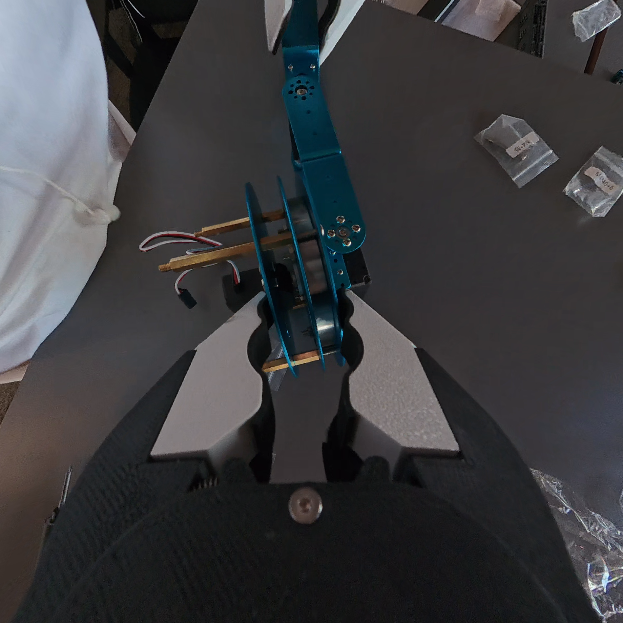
A string stretched from the white cloth at (41, 166) to point (332, 253) would measure 205 mm.
The z-distance from the camera to the white cloth at (41, 166) is 182 mm.
The depth of point (3, 207) is 167 mm.
Of point (456, 567) and point (343, 395), the one farther from the camera is point (343, 395).
Looking at point (332, 253) and point (543, 102), the camera sits closer to point (332, 253).
